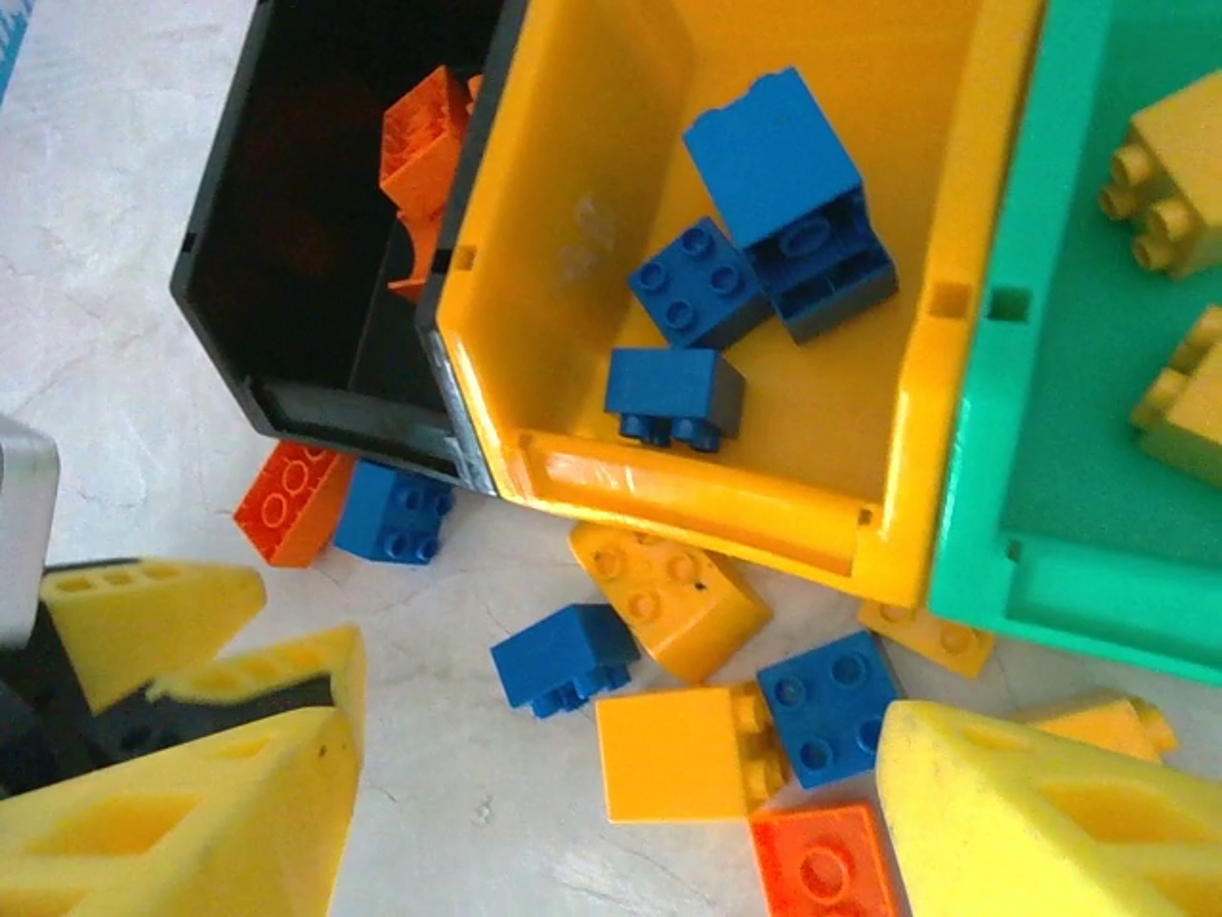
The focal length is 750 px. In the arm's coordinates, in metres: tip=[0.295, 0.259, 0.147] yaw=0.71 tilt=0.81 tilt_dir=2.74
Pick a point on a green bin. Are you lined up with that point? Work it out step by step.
Green bin: pixel (993, 440)
Going straight down, the gripper lands at: (802, 694)
Offset right in the image ~ 0.049 m
Offset up in the image ~ 0.048 m
Image right, in the arm's axes = (cos(yaw), sin(yaw)) = (cos(0.71), sin(0.71)) = (0.758, 0.652)
Image up, in the arm's axes = (-sin(yaw), cos(yaw)) = (-0.652, 0.758)
Move = offset right * image right + offset up * image up = 0.049 * (0.758, 0.652) + 0.048 * (-0.652, 0.758) = (0.006, 0.068) m
Goal = tip + move = (0.295, 0.259) + (0.006, 0.068) = (0.301, 0.327) m
Length of the move = sqrt(0.006**2 + 0.068**2) = 0.068 m
Lined up (within 0.02 m)? 0.068 >= 0.02, so no
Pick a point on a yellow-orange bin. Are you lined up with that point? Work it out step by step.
Yellow-orange bin: pixel (573, 115)
Going straight down, the gripper lands at: (802, 694)
Offset right in the image ~ -0.041 m
Offset up in the image ~ 0.154 m
Image right, in the arm's axes = (cos(yaw), sin(yaw)) = (cos(0.71), sin(0.71)) = (0.758, 0.652)
Image up, in the arm's axes = (-sin(yaw), cos(yaw)) = (-0.652, 0.758)
Move = offset right * image right + offset up * image up = -0.041 * (0.758, 0.652) + 0.154 * (-0.652, 0.758) = (-0.131, 0.090) m
Goal = tip + move = (0.295, 0.259) + (-0.131, 0.090) = (0.164, 0.349) m
Length of the move = sqrt((-0.131)**2 + 0.090**2) = 0.159 m
Lined up (within 0.02 m)? 0.159 >= 0.02, so no
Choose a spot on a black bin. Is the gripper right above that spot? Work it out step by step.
Black bin: pixel (287, 230)
Going straight down, the gripper lands at: (802, 694)
Offset right in the image ~ -0.167 m
Offset up in the image ~ 0.161 m
Image right, in the arm's axes = (cos(yaw), sin(yaw)) = (cos(0.71), sin(0.71)) = (0.758, 0.652)
Image up, in the arm's axes = (-sin(yaw), cos(yaw)) = (-0.652, 0.758)
Move = offset right * image right + offset up * image up = -0.167 * (0.758, 0.652) + 0.161 * (-0.652, 0.758) = (-0.232, 0.013) m
Goal = tip + move = (0.295, 0.259) + (-0.232, 0.013) = (0.063, 0.272) m
Length of the move = sqrt((-0.232)**2 + 0.013**2) = 0.232 m
Lined up (within 0.02 m)? 0.232 >= 0.02, so no
